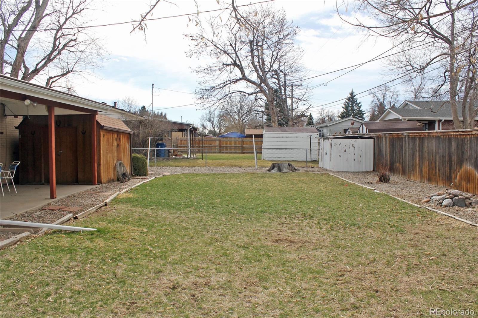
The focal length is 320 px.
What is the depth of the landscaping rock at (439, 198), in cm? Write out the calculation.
Edges: (431, 199), (445, 197)
Actual span ≈ 32.7 cm
Apparent span = sqrt((445 - 431)^2 + (199 - 197)^2) = 14 px
Distance from the camera = focal length * actual span / apparent span = 320 * 32.7 / 14 = 747.4 cm
